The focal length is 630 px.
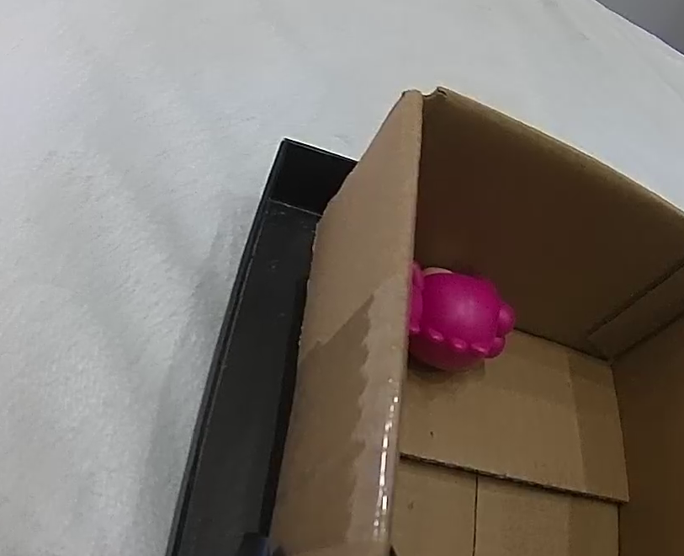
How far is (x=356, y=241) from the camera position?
16.5 cm

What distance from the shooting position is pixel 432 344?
20.7 centimetres

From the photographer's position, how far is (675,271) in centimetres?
20.7

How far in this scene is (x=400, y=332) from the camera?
0.413 ft

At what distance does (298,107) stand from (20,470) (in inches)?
8.47

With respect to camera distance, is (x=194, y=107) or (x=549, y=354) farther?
(x=194, y=107)

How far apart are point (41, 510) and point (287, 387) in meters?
0.094

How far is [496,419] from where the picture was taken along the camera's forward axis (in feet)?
0.734

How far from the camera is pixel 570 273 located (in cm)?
21.8

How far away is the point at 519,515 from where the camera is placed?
0.689 feet

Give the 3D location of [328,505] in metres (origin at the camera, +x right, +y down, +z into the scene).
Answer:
(-0.003, 0.047, 0.124)

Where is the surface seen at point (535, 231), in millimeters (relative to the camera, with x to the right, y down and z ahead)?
(65, -17, 206)

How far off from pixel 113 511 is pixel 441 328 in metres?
0.122

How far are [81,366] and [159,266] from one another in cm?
5.0

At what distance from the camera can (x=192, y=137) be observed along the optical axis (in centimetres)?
27.3

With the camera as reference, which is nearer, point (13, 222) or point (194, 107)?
point (13, 222)

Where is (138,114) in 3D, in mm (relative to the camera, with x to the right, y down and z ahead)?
(-91, -78, 270)

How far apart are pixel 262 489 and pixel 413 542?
0.176 feet

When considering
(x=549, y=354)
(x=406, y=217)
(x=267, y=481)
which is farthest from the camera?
(x=549, y=354)

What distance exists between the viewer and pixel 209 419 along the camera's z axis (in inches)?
7.76

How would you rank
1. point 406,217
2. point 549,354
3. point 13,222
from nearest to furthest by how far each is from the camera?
point 406,217 < point 13,222 < point 549,354

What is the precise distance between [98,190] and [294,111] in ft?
0.361

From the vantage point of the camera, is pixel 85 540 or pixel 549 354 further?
pixel 549 354
